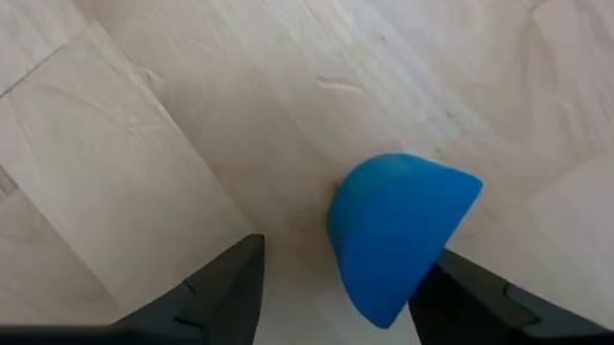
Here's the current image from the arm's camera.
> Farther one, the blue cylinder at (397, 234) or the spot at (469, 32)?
the spot at (469, 32)
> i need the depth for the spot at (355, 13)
approx. 0.10m
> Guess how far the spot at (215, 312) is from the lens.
approx. 0.06m
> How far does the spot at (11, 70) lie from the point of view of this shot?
approx. 0.10m
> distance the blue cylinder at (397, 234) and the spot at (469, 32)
approx. 0.06m
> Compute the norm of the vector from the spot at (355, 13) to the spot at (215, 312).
approx. 0.08m
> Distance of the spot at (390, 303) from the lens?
approx. 0.08m
